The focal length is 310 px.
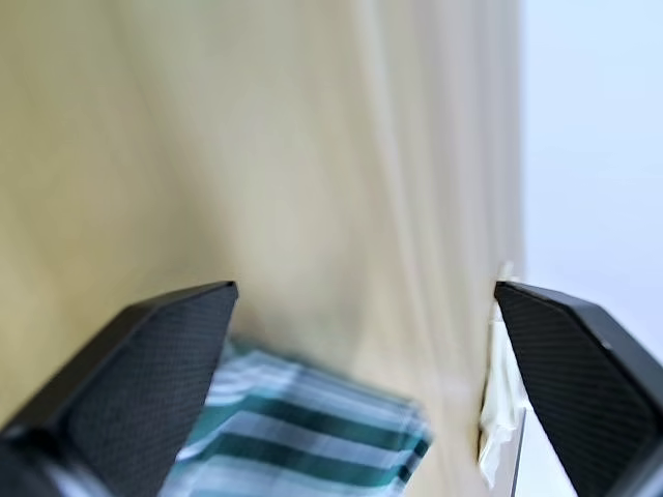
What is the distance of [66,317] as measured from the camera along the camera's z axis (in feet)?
0.327

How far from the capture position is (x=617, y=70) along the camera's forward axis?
0.413 m

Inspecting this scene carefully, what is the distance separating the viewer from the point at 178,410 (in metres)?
0.073

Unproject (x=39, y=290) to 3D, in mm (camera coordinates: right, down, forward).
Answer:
(-90, 7, 94)

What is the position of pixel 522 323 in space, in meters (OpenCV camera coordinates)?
(0.049, 0.015, 0.084)

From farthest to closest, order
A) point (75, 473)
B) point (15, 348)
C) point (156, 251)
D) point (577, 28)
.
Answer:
point (577, 28) → point (156, 251) → point (15, 348) → point (75, 473)

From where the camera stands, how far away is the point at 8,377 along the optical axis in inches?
3.47

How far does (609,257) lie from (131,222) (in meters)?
0.663

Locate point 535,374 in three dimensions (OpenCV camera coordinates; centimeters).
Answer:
(5.0, 2.7, 8.0)

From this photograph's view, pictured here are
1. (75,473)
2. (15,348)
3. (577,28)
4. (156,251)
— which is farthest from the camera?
(577,28)

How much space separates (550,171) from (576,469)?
1.859 ft

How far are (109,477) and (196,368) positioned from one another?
27 millimetres

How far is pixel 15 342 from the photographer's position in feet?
0.293

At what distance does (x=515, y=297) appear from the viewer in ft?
0.286

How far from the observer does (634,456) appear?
0.174 feet

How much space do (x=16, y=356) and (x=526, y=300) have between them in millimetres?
143

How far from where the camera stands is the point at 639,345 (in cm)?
6.0

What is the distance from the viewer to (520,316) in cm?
8.5

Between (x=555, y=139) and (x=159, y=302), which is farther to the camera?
(x=555, y=139)

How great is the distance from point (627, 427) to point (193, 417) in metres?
0.090

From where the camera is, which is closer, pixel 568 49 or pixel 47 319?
pixel 47 319

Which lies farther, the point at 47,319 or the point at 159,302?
the point at 47,319
